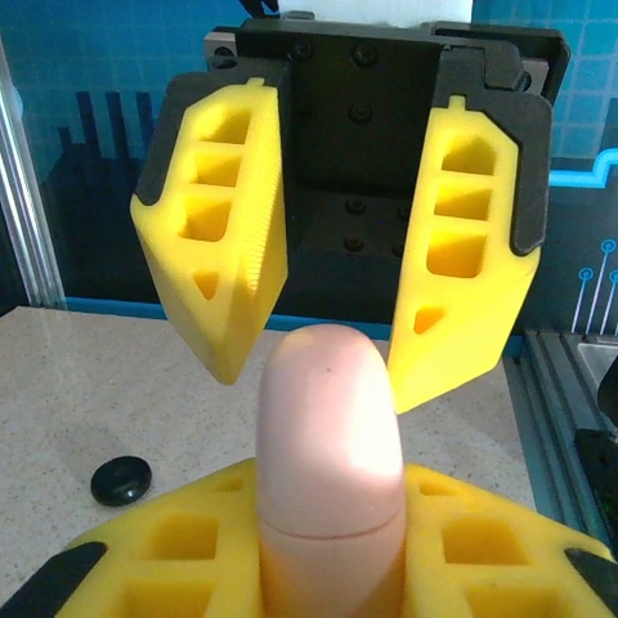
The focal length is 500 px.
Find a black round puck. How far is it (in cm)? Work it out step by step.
Position in the image: (122, 479)
Edges: (90, 481), (151, 481)
Apparent size = 151 - 90 = 61 px
True size ≈ 4.9 cm
Distance = focal length · true size / apparent size = 500 · 4.9 / 61 = 40.2 cm
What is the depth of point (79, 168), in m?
0.707
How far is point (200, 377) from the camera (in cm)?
58.5
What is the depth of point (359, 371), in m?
0.067
